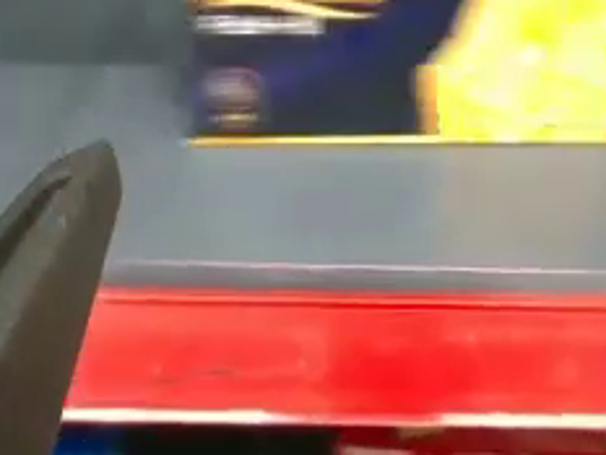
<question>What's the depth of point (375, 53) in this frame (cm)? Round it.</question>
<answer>29 cm, roughly.</answer>
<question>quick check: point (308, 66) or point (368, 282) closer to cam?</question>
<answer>Point (368, 282).</answer>
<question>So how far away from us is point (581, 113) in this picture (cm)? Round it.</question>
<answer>30 cm, roughly.</answer>
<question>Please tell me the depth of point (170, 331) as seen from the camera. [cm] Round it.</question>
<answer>Somewhere near 27 cm.</answer>
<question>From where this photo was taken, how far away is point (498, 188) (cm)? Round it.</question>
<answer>Approximately 28 cm.</answer>
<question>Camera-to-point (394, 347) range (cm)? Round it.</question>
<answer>Its depth is about 26 cm.</answer>
